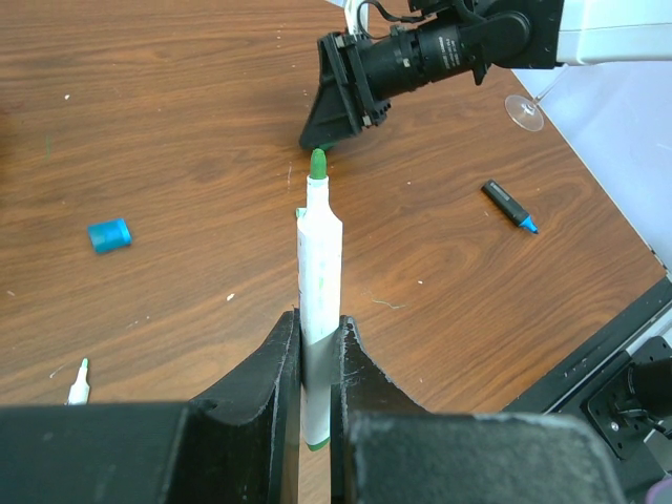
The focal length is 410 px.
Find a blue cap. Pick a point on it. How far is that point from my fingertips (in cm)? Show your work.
Where the fingertips would meet: pixel (320, 323), depth ~ 14.8 cm
Blue cap: pixel (110, 235), depth ~ 35.9 cm
Forward = object depth - fingertip depth = 35.9 - 14.8 = 21.1 cm
Right of the fingertips ~ -19.7 cm
Down from the fingertips ~ -4.2 cm
Straight-line distance = sqrt(forward**2 + right**2 + down**2) = sqrt(21.1**2 + (-19.7)**2 + (-4.2)**2) = 29.2 cm
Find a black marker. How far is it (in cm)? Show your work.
Location: (519, 215)
Opposite edges: (485, 182), (536, 233)
Size in pixels = sqrt((536 - 485)**2 + (233 - 182)**2) = 72 px
Actual size ~ 9.9 cm
Depth = focal length * actual size / size in pixels = 410 * 9.9 / 72 = 56.4 cm
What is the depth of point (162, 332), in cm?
35.4
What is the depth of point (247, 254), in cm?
41.2
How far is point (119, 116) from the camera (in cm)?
43.0
